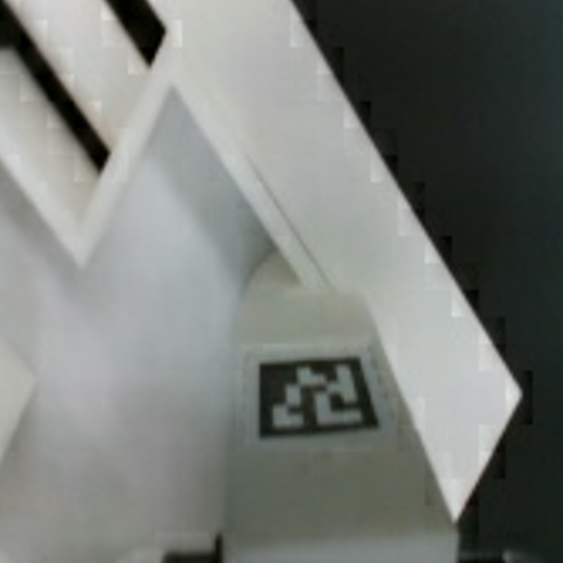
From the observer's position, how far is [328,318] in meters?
0.098

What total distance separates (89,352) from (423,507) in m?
0.105

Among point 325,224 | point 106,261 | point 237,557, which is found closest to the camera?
point 237,557

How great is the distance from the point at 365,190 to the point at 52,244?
0.081m

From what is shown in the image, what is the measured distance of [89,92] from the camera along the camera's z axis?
0.123m

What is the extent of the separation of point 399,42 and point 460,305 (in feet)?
0.150

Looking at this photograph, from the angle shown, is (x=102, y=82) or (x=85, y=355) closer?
(x=102, y=82)

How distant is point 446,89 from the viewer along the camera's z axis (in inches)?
5.85

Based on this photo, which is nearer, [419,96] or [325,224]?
[325,224]

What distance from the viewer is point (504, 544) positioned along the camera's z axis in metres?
0.171

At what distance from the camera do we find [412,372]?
0.127 meters

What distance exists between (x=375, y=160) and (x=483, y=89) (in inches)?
1.94

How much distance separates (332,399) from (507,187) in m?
0.096

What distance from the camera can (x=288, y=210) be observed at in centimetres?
11.9

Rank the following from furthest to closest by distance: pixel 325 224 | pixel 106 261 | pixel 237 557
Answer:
1. pixel 106 261
2. pixel 325 224
3. pixel 237 557

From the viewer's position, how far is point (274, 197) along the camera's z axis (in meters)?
0.118

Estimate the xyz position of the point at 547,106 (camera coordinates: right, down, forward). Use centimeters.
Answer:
(7.6, -2.8, 15.2)

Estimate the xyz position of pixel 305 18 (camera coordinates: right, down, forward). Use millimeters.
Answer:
(6, -39, 143)

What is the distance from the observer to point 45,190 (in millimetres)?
114

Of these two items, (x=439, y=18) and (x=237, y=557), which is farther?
(x=439, y=18)

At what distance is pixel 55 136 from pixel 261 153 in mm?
53

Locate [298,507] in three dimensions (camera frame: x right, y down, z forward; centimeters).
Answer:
(0.2, 1.6, 6.7)

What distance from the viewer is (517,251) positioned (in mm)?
157
